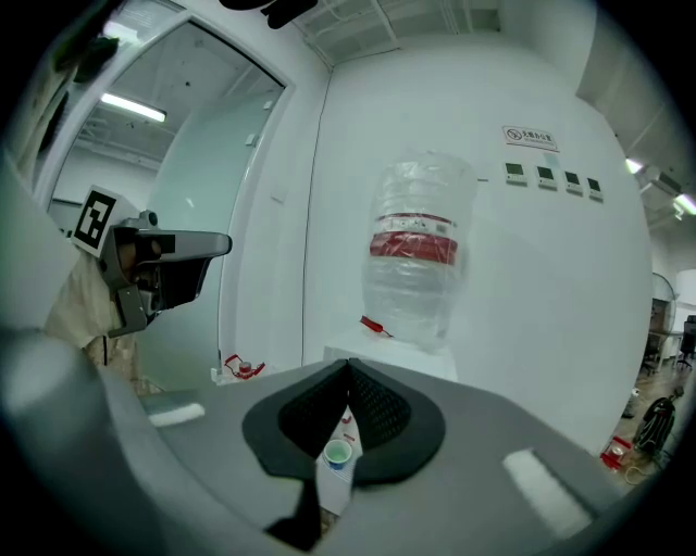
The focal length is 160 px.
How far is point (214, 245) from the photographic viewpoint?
0.15 metres

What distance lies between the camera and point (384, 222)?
15.06 inches

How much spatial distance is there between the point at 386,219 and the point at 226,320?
905 mm

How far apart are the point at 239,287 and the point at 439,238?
92.5 cm

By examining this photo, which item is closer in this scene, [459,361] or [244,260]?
[459,361]

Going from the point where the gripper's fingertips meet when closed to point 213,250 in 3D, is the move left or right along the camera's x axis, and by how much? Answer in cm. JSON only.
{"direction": "left", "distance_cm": 13.8}

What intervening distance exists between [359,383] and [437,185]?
0.42m

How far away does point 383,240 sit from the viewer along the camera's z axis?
1.245 ft

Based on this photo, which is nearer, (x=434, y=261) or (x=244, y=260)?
(x=434, y=261)

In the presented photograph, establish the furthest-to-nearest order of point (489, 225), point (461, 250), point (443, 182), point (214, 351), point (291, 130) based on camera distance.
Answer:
1. point (291, 130)
2. point (214, 351)
3. point (489, 225)
4. point (461, 250)
5. point (443, 182)

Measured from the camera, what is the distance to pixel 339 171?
787mm

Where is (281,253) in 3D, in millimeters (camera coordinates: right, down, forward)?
(-395, -137, 933)

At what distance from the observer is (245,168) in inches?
29.36

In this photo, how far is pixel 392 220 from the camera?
367 millimetres

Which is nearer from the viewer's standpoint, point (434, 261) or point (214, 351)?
point (434, 261)

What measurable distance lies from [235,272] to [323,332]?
56.3 centimetres

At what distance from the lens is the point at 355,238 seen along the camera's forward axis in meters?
0.70

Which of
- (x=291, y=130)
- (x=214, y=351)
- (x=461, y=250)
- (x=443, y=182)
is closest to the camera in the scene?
(x=443, y=182)

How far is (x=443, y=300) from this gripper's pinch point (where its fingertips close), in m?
0.31

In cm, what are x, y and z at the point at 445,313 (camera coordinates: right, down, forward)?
(22.3, 8.4, 33.6)

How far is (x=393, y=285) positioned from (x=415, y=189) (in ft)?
0.77

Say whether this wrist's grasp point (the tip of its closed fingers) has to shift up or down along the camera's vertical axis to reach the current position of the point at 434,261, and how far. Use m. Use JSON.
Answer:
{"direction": "up", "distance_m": 0.086}

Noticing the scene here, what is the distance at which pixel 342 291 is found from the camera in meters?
0.71

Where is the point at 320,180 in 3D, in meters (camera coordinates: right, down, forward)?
(-0.153, -0.542, 0.843)

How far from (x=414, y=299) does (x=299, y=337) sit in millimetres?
671

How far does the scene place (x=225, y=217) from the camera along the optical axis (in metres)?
0.74

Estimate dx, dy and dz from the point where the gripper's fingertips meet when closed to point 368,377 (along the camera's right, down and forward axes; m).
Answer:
(0.019, 0.004, -0.023)
